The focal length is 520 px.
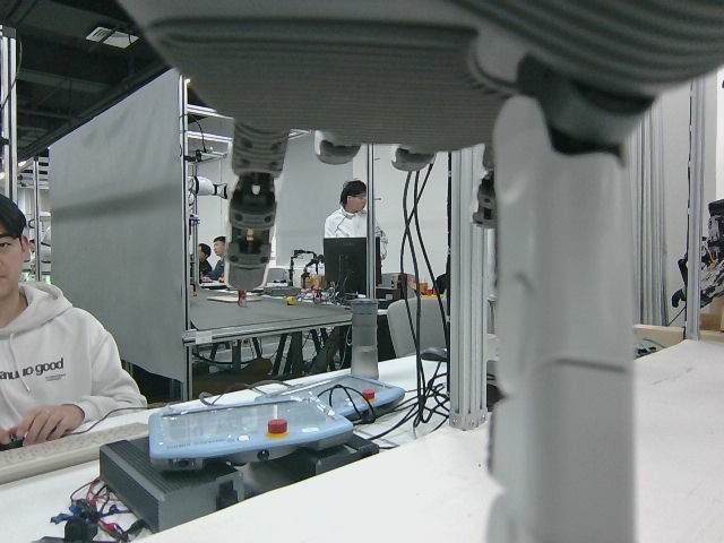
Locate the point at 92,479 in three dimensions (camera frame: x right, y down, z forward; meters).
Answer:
(-0.445, 0.344, 0.856)

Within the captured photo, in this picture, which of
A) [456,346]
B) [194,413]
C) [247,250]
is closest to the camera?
[247,250]

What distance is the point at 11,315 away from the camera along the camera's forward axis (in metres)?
1.269

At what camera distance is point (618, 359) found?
73 mm

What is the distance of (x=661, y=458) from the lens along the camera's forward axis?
73.4 centimetres

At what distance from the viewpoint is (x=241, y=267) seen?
213 millimetres

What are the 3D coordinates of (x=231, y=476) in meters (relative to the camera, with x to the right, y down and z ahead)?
(-0.183, 0.288, 0.724)

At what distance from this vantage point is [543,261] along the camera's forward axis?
76 mm

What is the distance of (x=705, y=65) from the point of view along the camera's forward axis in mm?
75

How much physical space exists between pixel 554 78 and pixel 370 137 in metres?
0.047

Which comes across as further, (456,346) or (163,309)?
(163,309)

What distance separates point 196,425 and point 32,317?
2.413ft

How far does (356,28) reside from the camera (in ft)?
0.266

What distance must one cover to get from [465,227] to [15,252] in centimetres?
110.3

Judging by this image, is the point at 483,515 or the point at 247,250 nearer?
the point at 247,250

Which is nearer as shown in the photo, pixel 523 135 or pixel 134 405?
pixel 523 135

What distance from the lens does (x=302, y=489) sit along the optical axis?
63.6 centimetres

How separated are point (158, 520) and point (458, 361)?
1.561 feet

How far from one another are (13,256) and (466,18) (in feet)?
4.811

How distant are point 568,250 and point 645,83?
0.086ft

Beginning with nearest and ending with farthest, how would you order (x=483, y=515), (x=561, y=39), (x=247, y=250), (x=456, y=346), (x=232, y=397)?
(x=561, y=39) < (x=247, y=250) < (x=483, y=515) < (x=456, y=346) < (x=232, y=397)

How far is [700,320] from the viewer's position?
5.766ft

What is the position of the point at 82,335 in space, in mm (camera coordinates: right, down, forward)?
(-724, 170, 1342)
